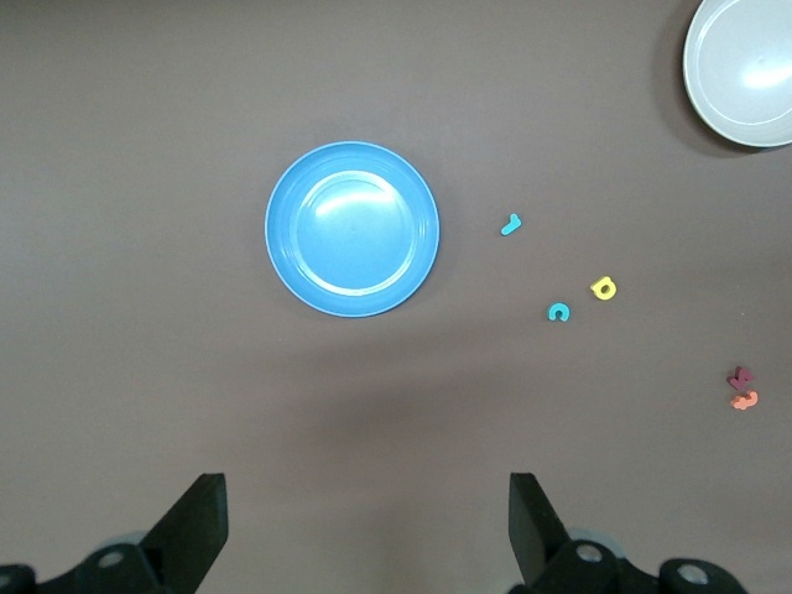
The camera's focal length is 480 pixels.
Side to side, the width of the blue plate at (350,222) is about 198 millimetres.
